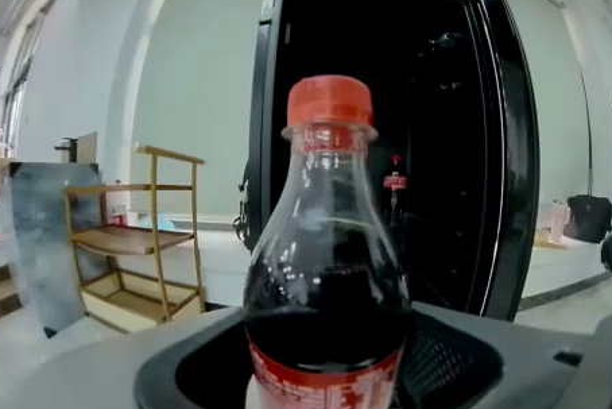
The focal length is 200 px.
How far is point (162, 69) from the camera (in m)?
0.912
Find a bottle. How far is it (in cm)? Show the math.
Pixel: (396, 180)
Edge pixels: (394, 154), (394, 227)
Span in the image = 227 − 154 = 73 px
True span ≈ 20.0 cm
Distance = focal length × true span ÷ span in the image = 200 × 20.0 ÷ 73 = 54.8 cm
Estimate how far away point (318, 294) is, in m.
0.078
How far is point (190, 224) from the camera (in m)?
1.087
